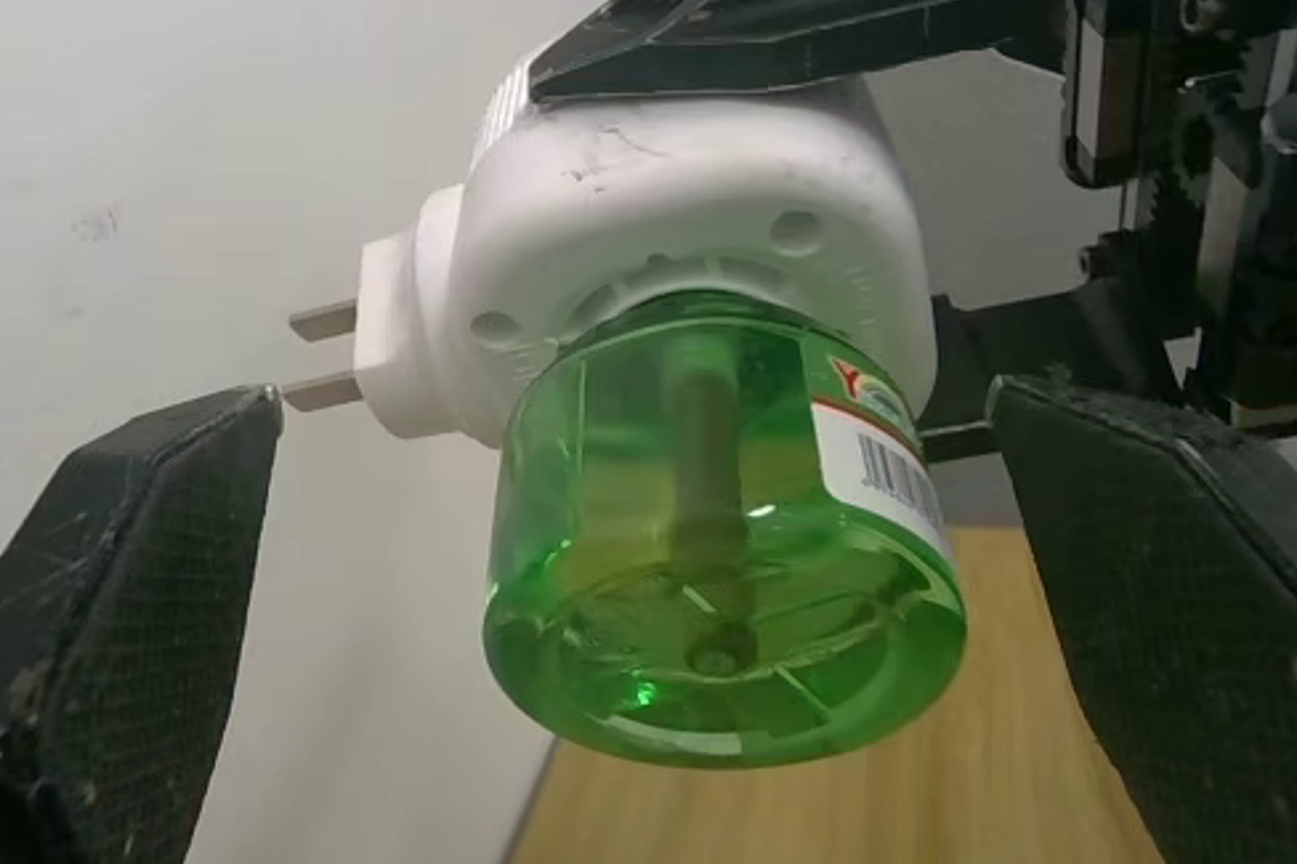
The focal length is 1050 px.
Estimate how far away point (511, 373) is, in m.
0.113
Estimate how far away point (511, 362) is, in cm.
11.2
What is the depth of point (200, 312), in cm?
23.4
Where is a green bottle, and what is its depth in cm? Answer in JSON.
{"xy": [724, 572], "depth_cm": 8.8}
